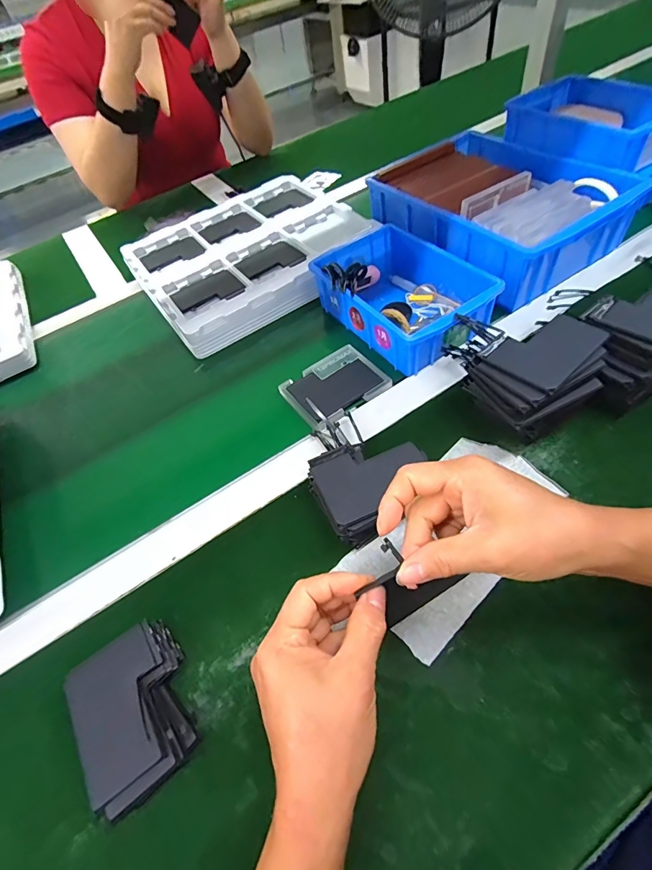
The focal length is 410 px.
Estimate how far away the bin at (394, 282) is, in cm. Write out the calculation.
Endpoints: (319, 256), (442, 356)
True size ~ 18.9 cm
Size in pixels = sqrt((442 - 319)**2 + (356 - 256)**2) = 159 px
Depth = focal length * true size / size in pixels = 410 * 18.9 / 159 = 48.7 cm
